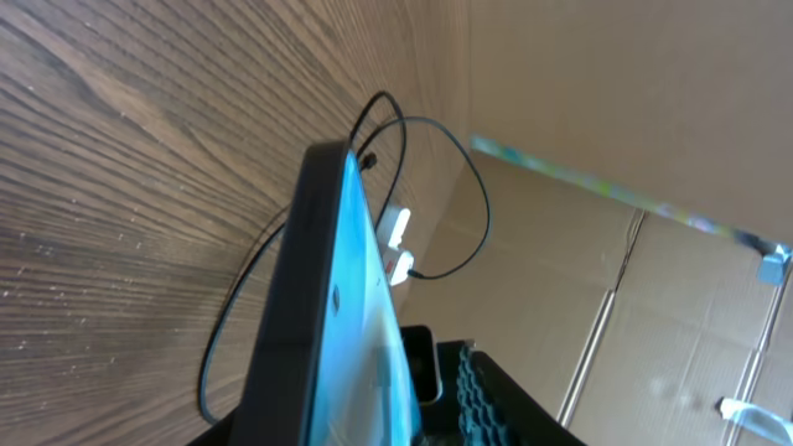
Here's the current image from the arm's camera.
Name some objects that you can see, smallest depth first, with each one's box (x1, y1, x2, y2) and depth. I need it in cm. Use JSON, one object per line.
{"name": "black cable", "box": [198, 206, 289, 425], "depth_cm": 30.6}
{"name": "white plastic connector", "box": [382, 247, 414, 286], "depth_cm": 55.8}
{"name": "white plastic connector", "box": [377, 206, 411, 249], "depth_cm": 57.3}

